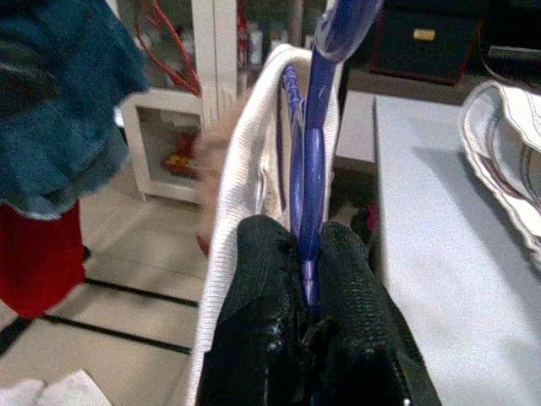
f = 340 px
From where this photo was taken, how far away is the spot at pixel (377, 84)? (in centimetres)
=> In camera coordinates, the spot at pixel (377, 84) has a depth of 88.7 cm.
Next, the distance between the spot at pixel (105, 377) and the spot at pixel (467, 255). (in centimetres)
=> The spot at pixel (105, 377) and the spot at pixel (467, 255) sit about 88.5 cm from each other.
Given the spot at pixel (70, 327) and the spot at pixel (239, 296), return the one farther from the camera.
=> Comparing the spot at pixel (239, 296) and the spot at pixel (70, 327), the more distant object is the spot at pixel (70, 327).
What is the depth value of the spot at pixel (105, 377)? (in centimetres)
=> From the viewpoint of this photo, the spot at pixel (105, 377) is 82.8 cm away.
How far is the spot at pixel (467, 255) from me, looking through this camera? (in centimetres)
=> Seen from the camera, the spot at pixel (467, 255) lies at a depth of 24.7 cm.
